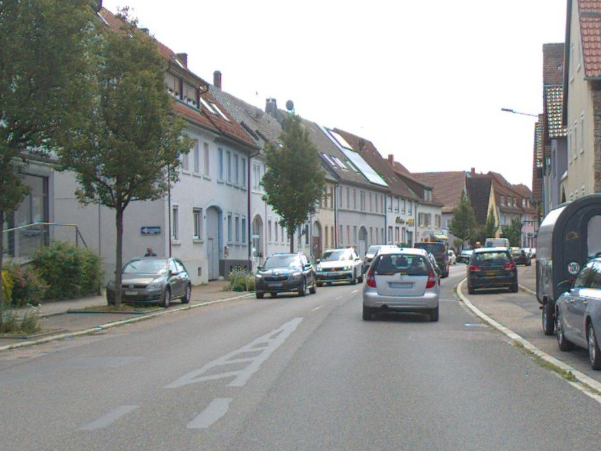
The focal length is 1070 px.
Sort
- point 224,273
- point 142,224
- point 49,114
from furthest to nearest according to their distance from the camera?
point 224,273
point 142,224
point 49,114

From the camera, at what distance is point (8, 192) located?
916 inches

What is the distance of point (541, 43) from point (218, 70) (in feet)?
78.0

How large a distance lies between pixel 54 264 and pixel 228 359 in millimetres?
18350

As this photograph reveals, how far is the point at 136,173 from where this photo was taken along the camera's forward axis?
28.9m

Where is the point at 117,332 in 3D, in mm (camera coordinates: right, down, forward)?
(-3692, 2063, 22046)

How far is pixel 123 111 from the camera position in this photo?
2921 centimetres

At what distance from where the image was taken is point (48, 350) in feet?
60.6

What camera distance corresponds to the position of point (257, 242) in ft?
203

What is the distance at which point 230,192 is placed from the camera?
5431 cm

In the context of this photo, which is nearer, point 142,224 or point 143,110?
point 143,110

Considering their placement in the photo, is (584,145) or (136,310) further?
(584,145)

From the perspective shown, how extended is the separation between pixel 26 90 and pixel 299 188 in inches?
1250

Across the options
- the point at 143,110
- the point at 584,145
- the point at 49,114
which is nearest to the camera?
the point at 49,114

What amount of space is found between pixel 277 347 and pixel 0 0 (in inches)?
414

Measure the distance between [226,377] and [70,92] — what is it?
1172 centimetres

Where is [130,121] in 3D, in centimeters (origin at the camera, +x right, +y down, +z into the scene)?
(-451, -263, 2914)

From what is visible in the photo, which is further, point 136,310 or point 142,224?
point 142,224

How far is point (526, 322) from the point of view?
21.2 m

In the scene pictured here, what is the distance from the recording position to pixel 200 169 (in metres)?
48.9

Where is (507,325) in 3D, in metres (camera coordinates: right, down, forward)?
(4.06, 1.87, 20.76)

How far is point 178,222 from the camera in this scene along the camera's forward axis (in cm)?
4533

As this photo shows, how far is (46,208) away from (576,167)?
19.9 metres
